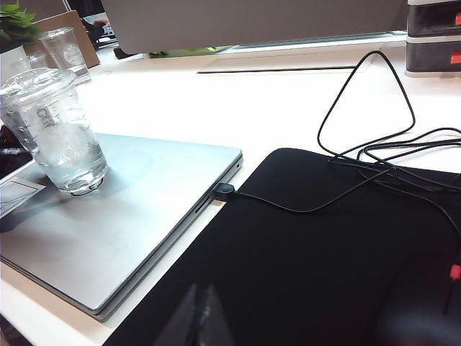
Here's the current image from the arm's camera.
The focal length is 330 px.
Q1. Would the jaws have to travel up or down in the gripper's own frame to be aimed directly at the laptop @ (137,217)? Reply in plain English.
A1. In the gripper's own frame, the vertical direction toward the laptop @ (137,217) is down.

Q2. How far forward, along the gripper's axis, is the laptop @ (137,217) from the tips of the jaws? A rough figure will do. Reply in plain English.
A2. The along-axis distance from the fingertips to the laptop @ (137,217) works out to 19 centimetres.

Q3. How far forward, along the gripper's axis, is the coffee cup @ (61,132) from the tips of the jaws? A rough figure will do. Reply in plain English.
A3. The along-axis distance from the fingertips to the coffee cup @ (61,132) works out to 26 centimetres.

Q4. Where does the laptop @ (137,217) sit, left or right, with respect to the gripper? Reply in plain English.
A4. To bring the tool in line with the laptop @ (137,217), nudge it left.

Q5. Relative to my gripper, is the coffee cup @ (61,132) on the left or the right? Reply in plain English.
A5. The coffee cup @ (61,132) is positioned to the gripper's left.

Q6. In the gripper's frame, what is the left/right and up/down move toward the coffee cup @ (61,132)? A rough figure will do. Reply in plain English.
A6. The alignment correction needed for the coffee cup @ (61,132) in the gripper frame is 18 centimetres left and 7 centimetres down.

